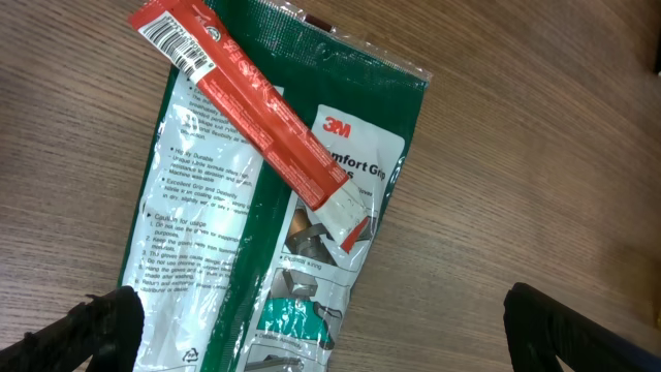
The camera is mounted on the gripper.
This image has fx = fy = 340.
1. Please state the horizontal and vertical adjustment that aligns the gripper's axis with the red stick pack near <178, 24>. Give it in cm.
6.7 centimeters to the left / 7.2 centimeters up
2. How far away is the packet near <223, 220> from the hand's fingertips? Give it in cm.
~9.7 centimeters
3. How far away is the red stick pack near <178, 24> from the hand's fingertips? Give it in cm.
~13.5 centimeters
